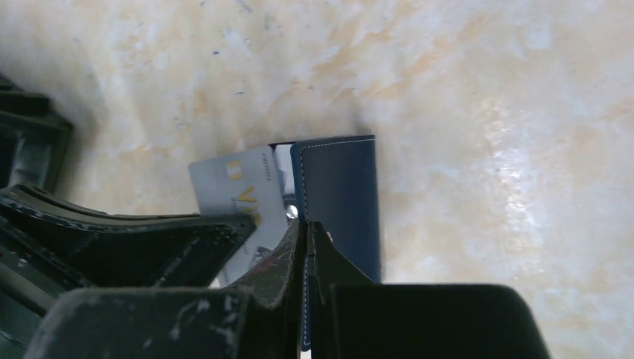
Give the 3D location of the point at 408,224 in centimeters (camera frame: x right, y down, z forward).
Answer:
(6.1, 2.8, 21.5)

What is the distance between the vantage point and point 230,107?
9.31 inches

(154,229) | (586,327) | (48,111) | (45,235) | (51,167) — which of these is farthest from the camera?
(48,111)

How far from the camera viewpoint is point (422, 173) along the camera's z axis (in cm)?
20.7

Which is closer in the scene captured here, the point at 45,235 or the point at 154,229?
the point at 45,235

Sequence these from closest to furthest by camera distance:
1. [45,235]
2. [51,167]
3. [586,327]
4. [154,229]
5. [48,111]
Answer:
[45,235]
[154,229]
[586,327]
[51,167]
[48,111]

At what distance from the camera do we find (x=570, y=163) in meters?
0.183

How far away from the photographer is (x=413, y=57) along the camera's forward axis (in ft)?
0.645

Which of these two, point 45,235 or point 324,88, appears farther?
point 324,88

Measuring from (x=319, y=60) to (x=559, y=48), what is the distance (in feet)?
0.449

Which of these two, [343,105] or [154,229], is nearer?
[154,229]

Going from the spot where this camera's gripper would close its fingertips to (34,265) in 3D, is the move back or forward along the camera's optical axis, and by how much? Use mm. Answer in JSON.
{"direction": "back", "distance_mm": 25}

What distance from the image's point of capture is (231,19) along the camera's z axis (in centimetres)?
22.5

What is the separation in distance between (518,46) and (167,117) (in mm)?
244

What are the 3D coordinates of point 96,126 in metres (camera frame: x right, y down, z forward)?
(-0.190, -0.048, 0.275)

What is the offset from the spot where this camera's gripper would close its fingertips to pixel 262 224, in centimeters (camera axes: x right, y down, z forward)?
(-3.2, 0.8, 6.2)

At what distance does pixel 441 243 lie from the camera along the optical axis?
211mm

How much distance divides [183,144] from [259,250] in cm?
10.8

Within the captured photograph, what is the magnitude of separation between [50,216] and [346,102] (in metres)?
0.167

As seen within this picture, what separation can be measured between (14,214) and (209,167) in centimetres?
10.3

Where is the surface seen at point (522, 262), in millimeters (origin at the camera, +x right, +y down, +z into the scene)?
(128, 50, 199)

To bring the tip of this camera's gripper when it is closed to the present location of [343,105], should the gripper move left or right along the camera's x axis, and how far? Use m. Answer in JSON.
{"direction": "right", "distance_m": 0.021}

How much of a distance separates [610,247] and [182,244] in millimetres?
243

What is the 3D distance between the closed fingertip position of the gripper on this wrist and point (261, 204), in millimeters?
69

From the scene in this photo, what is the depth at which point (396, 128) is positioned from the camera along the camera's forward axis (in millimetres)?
206

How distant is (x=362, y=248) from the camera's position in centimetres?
19.5

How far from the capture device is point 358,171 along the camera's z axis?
18.5cm
